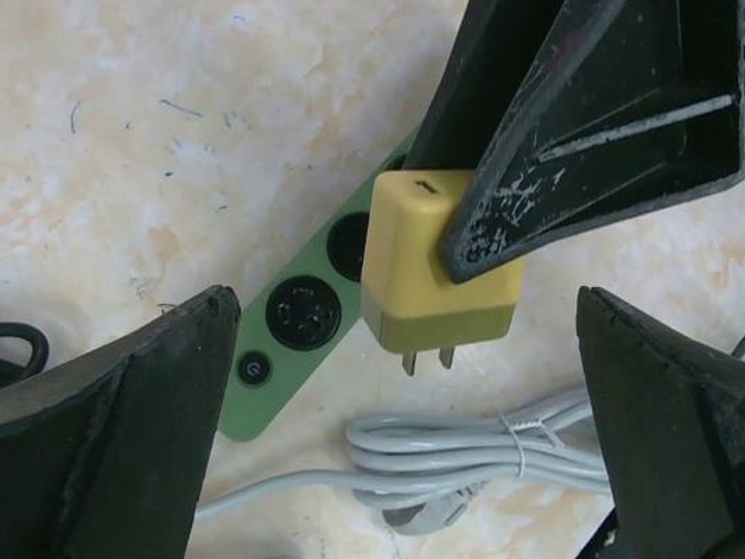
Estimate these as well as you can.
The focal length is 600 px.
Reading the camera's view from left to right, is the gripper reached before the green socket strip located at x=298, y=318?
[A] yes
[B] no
[B] no
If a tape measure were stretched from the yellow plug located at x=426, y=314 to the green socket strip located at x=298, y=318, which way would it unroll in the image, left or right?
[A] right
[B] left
[B] left
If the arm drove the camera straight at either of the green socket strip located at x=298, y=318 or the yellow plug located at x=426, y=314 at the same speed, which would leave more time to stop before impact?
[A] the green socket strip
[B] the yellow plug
[A] the green socket strip
